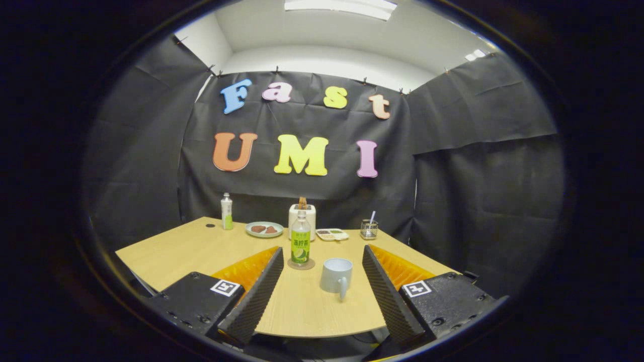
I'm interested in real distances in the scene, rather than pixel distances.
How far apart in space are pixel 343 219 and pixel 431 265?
685mm

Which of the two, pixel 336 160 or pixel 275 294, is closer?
pixel 275 294

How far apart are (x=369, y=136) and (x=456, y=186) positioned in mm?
733

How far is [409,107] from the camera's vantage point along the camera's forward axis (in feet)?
3.779

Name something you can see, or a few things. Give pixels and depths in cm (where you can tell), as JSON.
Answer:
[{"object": "small white-and-green bottle", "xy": [226, 211], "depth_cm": 66.8}, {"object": "clear green-labelled juice bottle", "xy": [301, 240]}, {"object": "light wooden table", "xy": [181, 251]}, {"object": "coaster", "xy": [306, 266], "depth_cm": 45.3}, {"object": "pale grey ceramic mug", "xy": [337, 276], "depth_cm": 32.0}]

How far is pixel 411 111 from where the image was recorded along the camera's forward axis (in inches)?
44.73

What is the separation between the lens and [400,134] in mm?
1151

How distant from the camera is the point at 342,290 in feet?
0.943

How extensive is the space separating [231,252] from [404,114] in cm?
157.9

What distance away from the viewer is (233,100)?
0.907m

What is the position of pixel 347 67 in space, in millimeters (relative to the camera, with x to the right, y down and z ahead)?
(197, -1270, 1130)

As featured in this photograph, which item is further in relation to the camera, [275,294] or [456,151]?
[456,151]

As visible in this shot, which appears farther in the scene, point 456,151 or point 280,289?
point 456,151

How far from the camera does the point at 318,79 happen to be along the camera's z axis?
1.045 meters

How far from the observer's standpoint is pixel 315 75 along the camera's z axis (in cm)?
104.0

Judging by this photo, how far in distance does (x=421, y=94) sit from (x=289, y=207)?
1.469 meters

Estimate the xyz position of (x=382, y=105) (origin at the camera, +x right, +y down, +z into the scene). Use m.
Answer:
(0.466, -0.756, 1.141)

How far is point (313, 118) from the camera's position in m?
1.032
